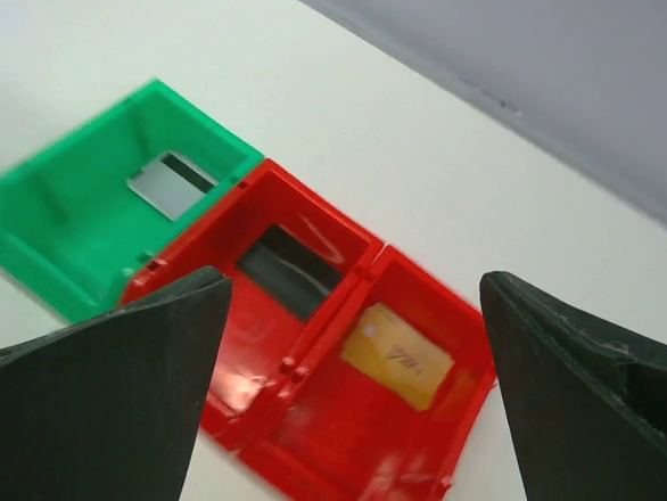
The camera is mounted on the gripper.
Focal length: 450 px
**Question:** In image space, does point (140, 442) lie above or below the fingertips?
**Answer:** In the frame, point (140, 442) is below the fingertips.

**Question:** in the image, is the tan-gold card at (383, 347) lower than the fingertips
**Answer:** Yes.

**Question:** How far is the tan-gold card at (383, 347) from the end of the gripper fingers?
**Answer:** That's about 25.0 cm.

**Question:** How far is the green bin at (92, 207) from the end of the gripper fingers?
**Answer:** That's about 32.9 cm.

